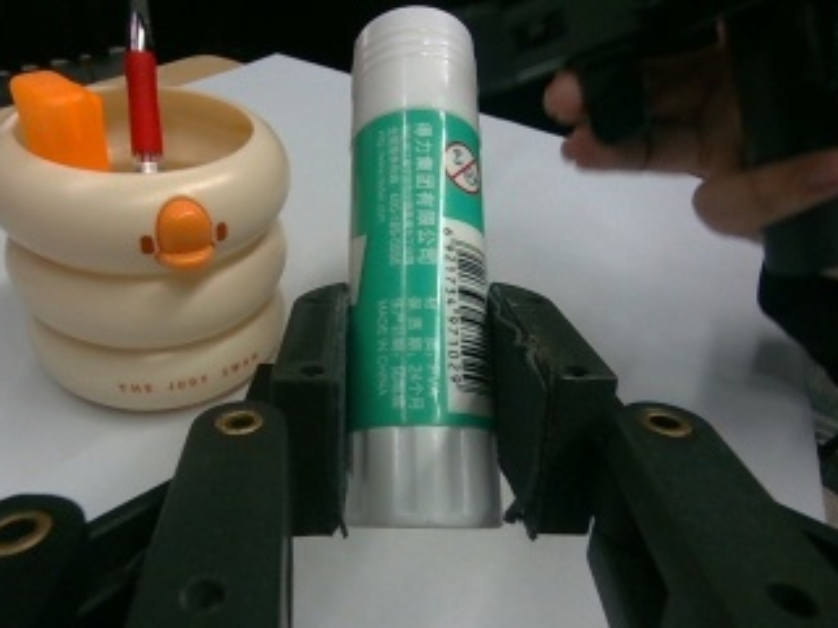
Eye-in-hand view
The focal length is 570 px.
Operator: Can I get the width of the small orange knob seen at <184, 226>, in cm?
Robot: Best guess: 1.6 cm.
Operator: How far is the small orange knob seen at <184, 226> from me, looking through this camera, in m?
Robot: 0.169 m or so.
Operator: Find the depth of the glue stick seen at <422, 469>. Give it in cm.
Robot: That's 7.7 cm.
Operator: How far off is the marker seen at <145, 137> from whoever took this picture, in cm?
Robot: That's 21.7 cm.
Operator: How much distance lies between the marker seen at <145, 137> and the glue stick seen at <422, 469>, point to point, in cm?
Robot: That's roughly 18.9 cm.
